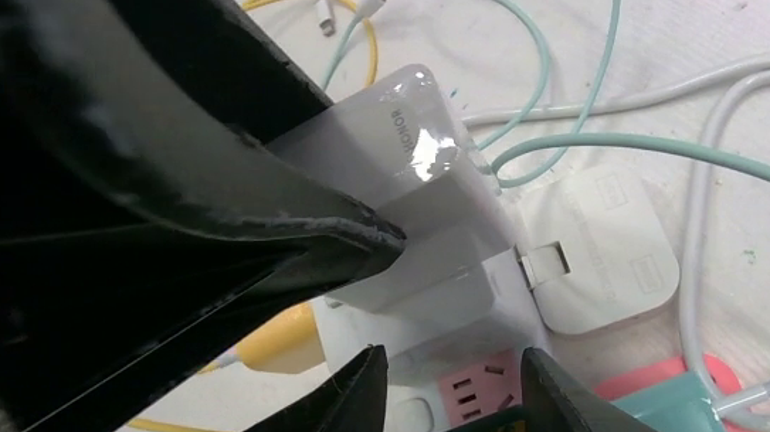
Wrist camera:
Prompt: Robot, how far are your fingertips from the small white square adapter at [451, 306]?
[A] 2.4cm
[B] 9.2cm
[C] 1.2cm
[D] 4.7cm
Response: A

